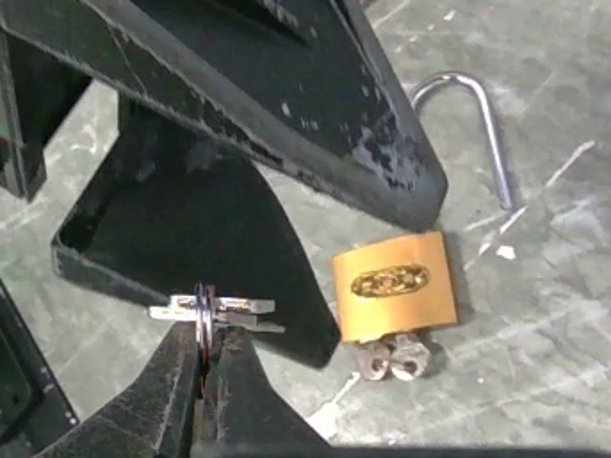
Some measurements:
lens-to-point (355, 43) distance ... 14.5 centimetres
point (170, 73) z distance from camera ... 12.3 centimetres
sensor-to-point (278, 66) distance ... 13.7 centimetres
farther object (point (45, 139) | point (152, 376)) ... Point (45, 139)
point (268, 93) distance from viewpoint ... 13.3 centimetres
